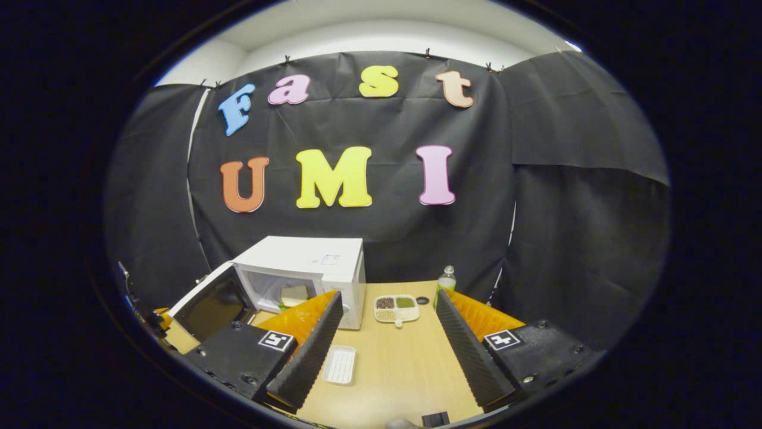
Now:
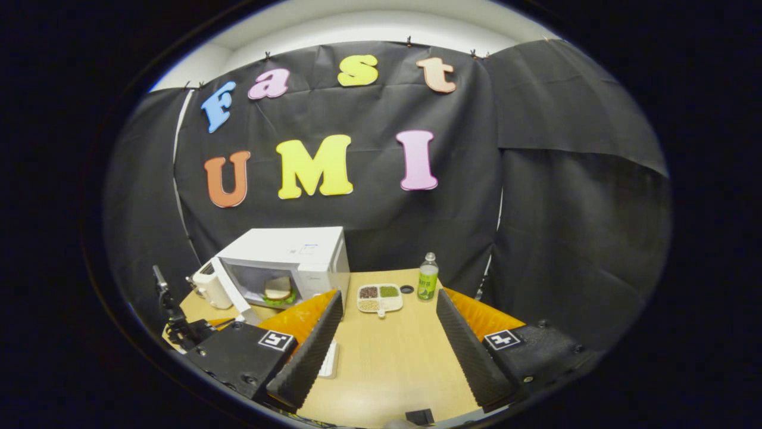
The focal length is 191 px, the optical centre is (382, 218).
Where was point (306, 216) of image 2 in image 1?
[324, 226]
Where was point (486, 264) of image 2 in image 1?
[496, 277]
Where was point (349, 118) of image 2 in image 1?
[370, 130]
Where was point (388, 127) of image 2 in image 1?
[408, 141]
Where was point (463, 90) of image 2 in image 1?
[480, 105]
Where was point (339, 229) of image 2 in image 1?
[359, 240]
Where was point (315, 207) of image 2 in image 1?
[333, 218]
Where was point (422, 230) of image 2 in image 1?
[437, 244]
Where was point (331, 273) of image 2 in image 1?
[354, 284]
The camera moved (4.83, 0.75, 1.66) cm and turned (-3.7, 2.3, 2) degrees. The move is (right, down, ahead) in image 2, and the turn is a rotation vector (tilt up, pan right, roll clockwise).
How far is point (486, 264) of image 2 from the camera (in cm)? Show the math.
Match in image 1: (496, 277)
Lens distortion: too large to triangulate
Depth ~ 100.7 cm
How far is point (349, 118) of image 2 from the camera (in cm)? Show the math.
Match in image 1: (370, 130)
Lens distortion: too large to triangulate
Depth ~ 75.6 cm
